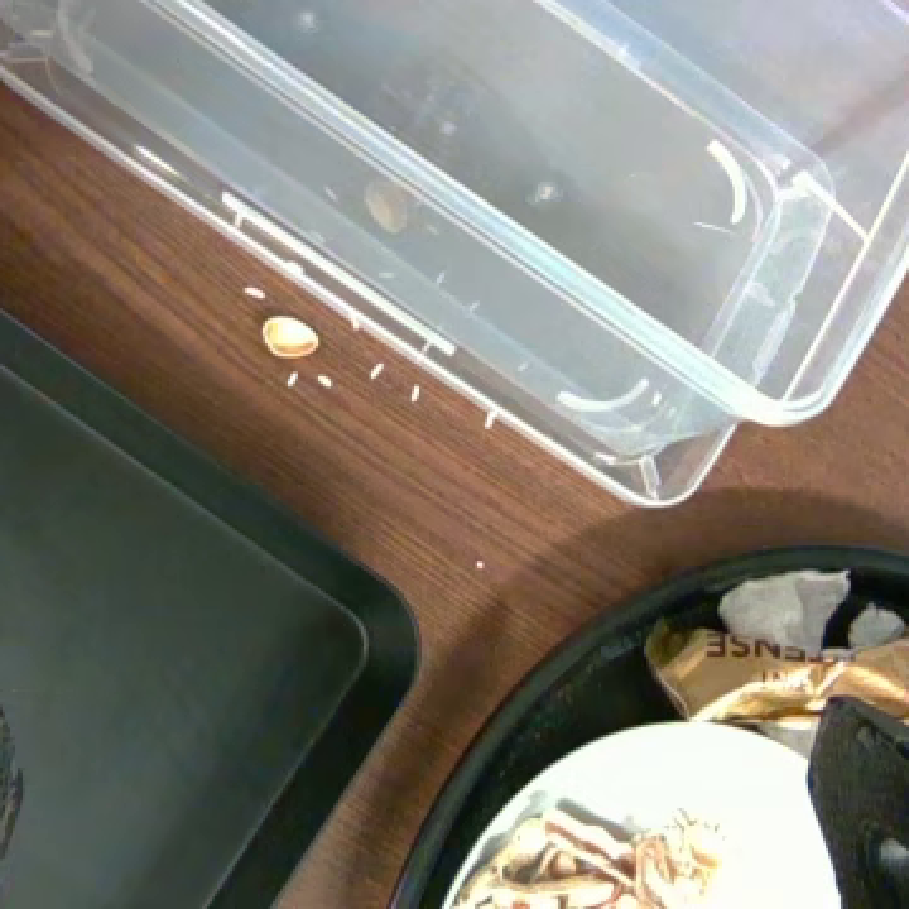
After the wrist spins the camera 360 degrees about its viewing axis, where does the plate at (708,771) appear, right or left? -> right
Assuming x increases rightward, does the plate at (708,771) have a larger x-coordinate than the image's centre pixel? -> yes
